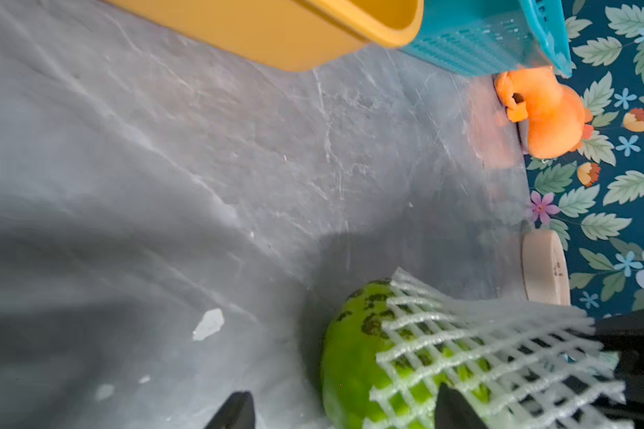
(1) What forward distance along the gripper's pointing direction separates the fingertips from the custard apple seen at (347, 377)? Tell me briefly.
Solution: Approx. 3.7 centimetres.
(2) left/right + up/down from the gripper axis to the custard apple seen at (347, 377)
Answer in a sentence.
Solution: Move 0.2 centimetres to the left and 3.5 centimetres down.
